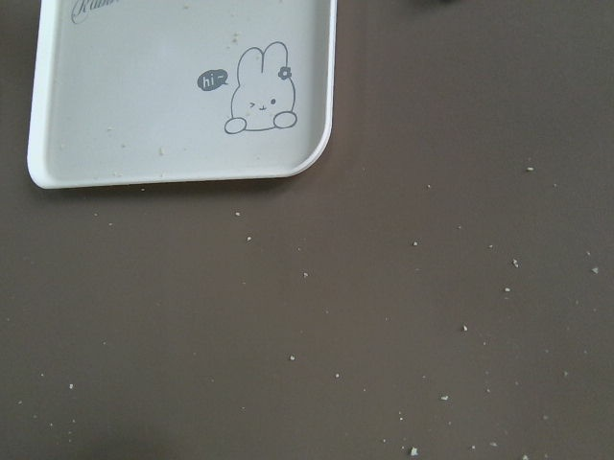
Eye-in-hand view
Report the depth value at the spot at pixel [188, 24]. Tell me briefly.
In this image, the depth of the spot at pixel [188, 24] is roughly 35.3 cm.
Find the depth of the spot at pixel [421, 337]. Tell me briefly.
The spot at pixel [421, 337] is at a depth of 25.5 cm.
Estimate how far from the lens the spot at pixel [481, 50] is. Tell me briefly.
The z-distance from the camera to the spot at pixel [481, 50] is 25.3 cm.
